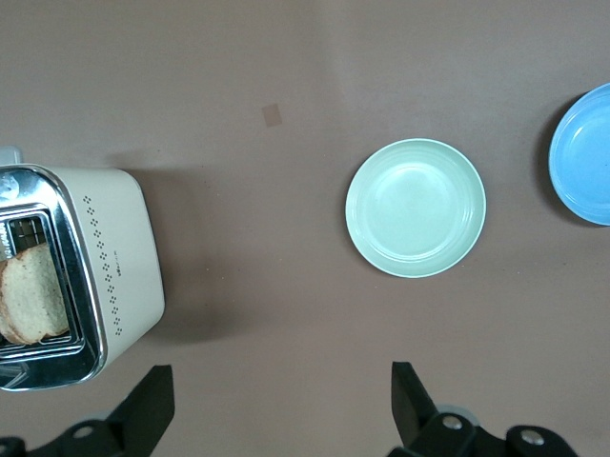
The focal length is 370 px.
Assuming camera axes x right, y down, z forward, what's the position vector of the toaster with respect to the gripper fingertips, in centimetres? -> (-23.6, -8.3, 24.6)
Find the displacement vector from the gripper fingertips to the bread, in centimetres, with components along the camera axes, x right, y down, z forward. -> (-28.2, 1.9, 22.4)
